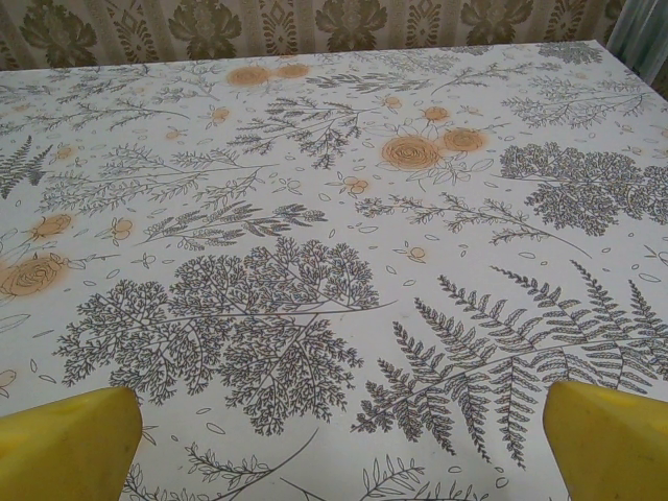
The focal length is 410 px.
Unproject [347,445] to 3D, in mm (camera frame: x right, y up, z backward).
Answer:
(4, -77, -160)

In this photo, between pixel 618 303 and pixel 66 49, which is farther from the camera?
pixel 66 49

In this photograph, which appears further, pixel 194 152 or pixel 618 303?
pixel 194 152

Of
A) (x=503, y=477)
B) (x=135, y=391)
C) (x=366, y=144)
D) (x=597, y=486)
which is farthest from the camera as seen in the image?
(x=366, y=144)

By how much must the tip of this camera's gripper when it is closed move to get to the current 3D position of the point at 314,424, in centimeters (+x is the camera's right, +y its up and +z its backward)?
(-1.0, -3.5, -7.2)

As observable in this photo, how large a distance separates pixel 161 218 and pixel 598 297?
0.247 meters

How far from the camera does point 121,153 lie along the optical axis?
11.66 inches

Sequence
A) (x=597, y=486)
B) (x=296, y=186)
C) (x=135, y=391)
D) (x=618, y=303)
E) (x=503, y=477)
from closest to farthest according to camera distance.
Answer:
1. (x=597, y=486)
2. (x=503, y=477)
3. (x=135, y=391)
4. (x=618, y=303)
5. (x=296, y=186)

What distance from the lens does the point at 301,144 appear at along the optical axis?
0.297 meters

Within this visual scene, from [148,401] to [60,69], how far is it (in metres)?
0.380

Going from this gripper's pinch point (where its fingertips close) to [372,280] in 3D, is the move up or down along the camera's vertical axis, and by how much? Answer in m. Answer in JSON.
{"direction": "up", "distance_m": 0.020}

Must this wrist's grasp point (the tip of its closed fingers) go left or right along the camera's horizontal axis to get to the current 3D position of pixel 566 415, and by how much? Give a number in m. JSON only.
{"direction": "right", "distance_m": 0.048}

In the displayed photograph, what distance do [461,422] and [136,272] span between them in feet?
0.589

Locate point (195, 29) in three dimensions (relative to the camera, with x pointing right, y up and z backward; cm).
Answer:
(-13.8, 21.5, -39.4)

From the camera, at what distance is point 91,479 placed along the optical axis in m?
0.076

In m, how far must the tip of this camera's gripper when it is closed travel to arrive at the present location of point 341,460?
0.077

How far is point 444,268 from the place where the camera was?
0.711 feet

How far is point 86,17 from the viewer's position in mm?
381

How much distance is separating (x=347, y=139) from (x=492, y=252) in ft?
0.447

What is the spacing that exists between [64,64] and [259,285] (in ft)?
1.216

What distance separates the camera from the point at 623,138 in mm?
289

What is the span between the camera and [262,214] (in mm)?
249

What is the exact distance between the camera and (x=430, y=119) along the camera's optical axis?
314 millimetres

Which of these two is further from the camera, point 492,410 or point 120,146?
point 120,146

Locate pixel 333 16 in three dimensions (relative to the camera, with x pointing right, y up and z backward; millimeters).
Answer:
(-3, 227, -392)

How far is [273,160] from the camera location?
0.935 feet

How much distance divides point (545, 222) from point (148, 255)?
229mm
